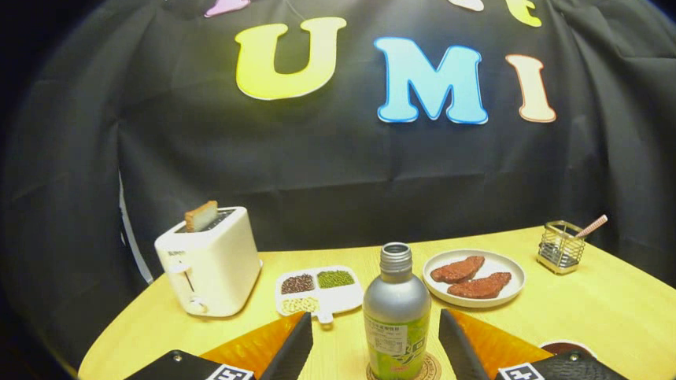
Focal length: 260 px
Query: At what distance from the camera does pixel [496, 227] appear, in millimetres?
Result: 687 mm.
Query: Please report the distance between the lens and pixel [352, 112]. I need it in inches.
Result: 25.0 in.
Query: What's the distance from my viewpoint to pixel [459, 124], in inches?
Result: 25.4 in.
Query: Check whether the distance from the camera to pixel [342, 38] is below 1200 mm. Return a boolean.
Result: True
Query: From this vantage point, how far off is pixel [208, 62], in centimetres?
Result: 59.6 cm.
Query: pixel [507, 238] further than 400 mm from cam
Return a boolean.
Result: True
